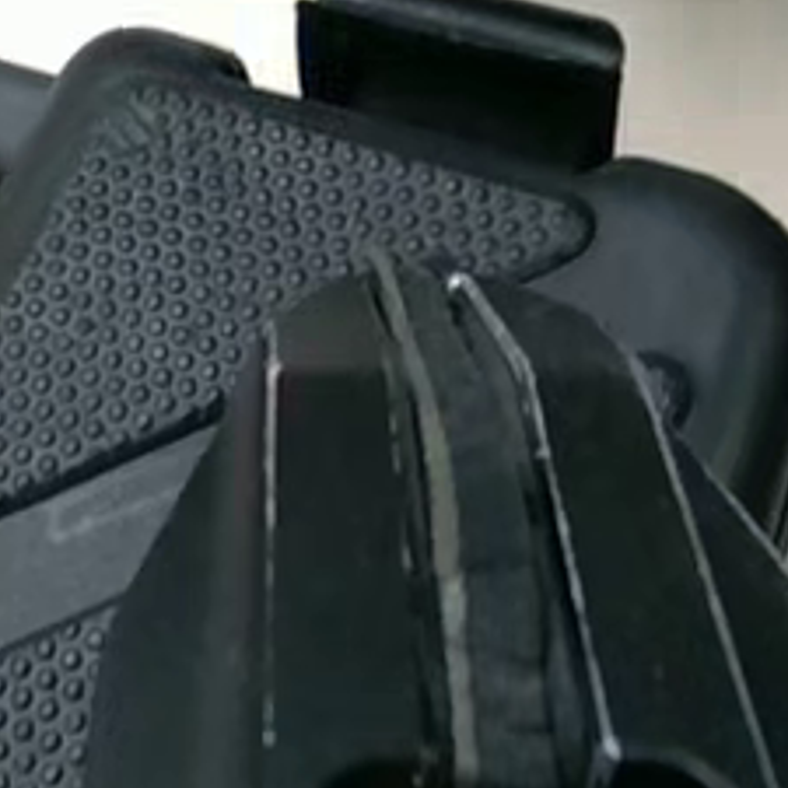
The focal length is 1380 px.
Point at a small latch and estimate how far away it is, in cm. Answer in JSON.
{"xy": [457, 61], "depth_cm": 12.8}
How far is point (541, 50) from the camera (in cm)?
12.5
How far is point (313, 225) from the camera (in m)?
0.116
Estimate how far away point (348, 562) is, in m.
0.062
